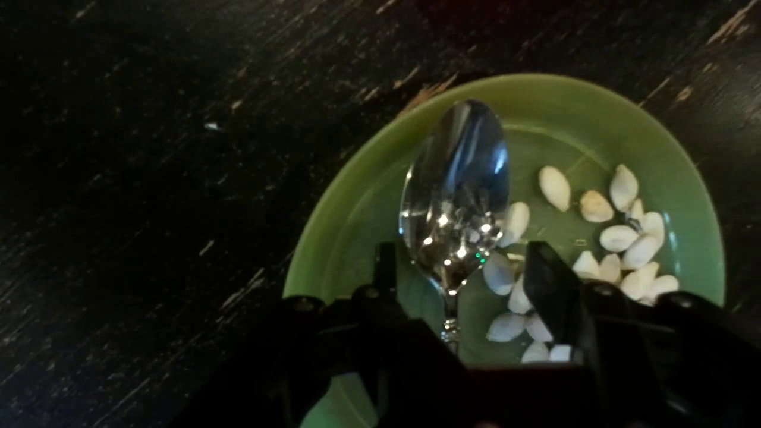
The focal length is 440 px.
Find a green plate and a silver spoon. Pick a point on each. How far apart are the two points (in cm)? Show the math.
Green plate: at (618, 122), depth: about 17.9 cm
Silver spoon: at (457, 185), depth: about 15.2 cm
Difference across the image: about 7.6 cm
Depth difference = 17.9 - 15.2 = 2.7 cm
Straight-line distance = sqrt(difference across the image^2 + depth difference^2) = sqrt(7.6^2 + 2.7^2) = 8.1 cm
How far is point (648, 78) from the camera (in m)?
0.190
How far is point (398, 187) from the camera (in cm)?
17.1
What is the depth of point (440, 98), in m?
0.151
